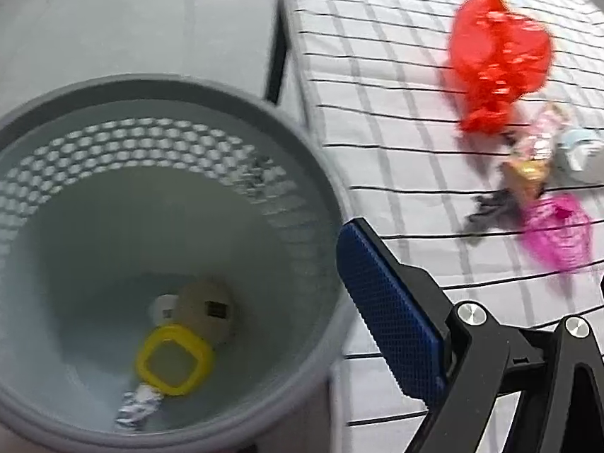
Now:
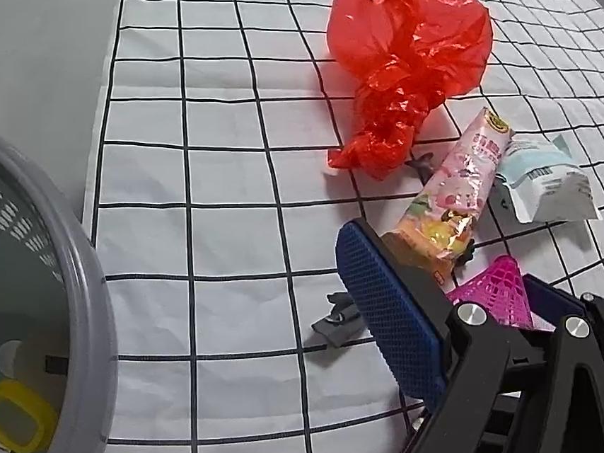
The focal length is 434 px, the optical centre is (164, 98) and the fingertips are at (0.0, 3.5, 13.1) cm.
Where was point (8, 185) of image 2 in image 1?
[260, 129]
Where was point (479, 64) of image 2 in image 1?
[545, 71]
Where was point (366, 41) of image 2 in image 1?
[475, 51]
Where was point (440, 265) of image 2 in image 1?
[532, 184]
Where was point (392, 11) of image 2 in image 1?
[491, 33]
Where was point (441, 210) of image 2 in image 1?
[528, 157]
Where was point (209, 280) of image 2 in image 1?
[400, 192]
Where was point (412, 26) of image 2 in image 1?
[503, 44]
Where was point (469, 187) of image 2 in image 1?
[543, 146]
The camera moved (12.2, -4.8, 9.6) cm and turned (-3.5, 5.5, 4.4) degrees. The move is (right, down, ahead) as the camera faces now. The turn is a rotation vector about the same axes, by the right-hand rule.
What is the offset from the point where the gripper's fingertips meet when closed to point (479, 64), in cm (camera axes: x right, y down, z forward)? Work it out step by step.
In image 1: (545, 71)
Lens distortion: too large to triangulate
Estimated depth ≈ 21.1 cm
Right of the camera ≈ 19.0 cm
Down from the camera ≈ -2.0 cm
Offset = (right, down, depth) - fingertips = (19.0, -2.0, 21.1) - (0.0, 3.5, 13.1) = (19.0, -5.5, 8.0) cm
Between the fingers? no
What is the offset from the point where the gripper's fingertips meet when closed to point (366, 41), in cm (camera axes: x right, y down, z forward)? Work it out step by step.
In image 1: (475, 51)
Lens distortion: too large to triangulate
Estimated depth ≈ 23.9 cm
Right of the camera ≈ 12.1 cm
Down from the camera ≈ -3.4 cm
Offset = (right, down, depth) - fingertips = (12.1, -3.4, 23.9) - (0.0, 3.5, 13.1) = (12.1, -6.9, 10.8) cm
Between the fingers? no
